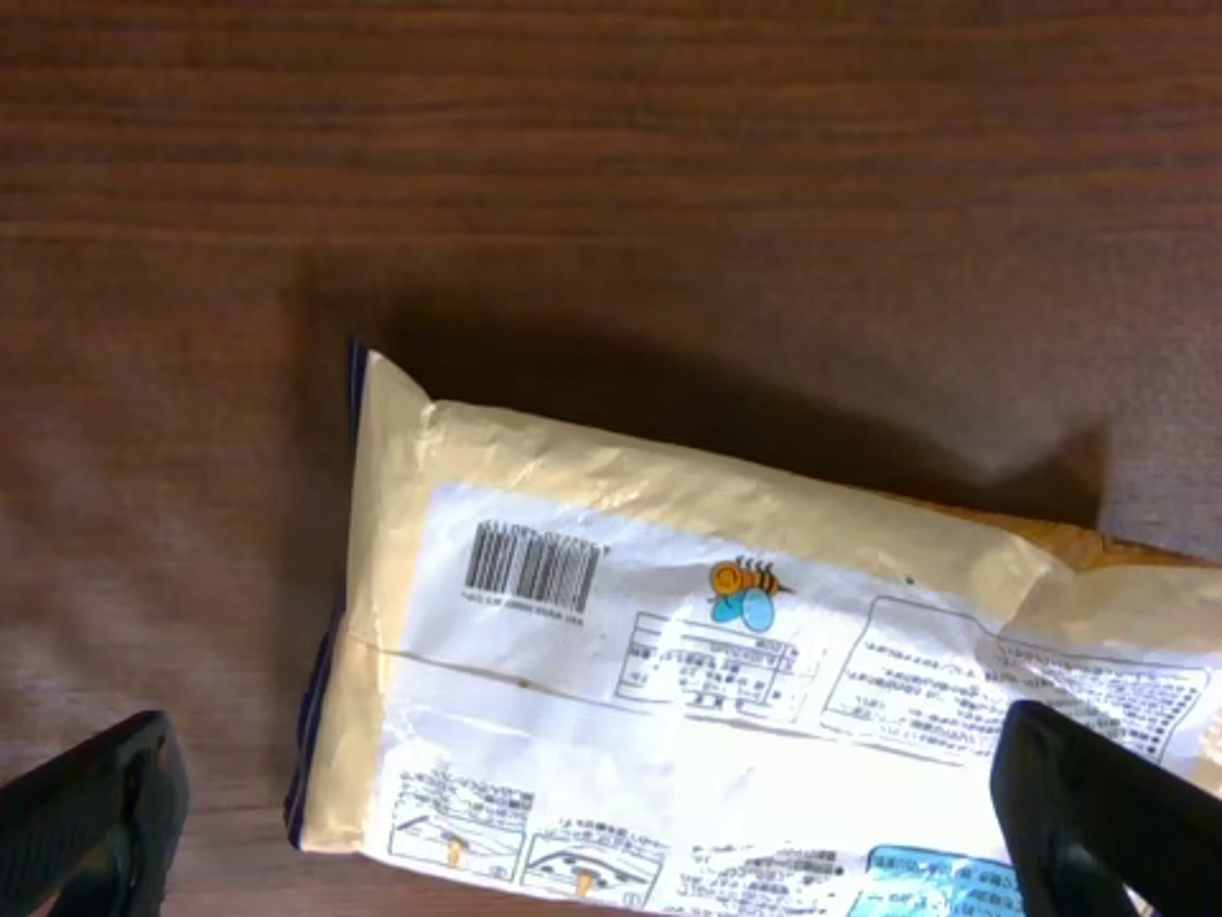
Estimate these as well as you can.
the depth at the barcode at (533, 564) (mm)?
165
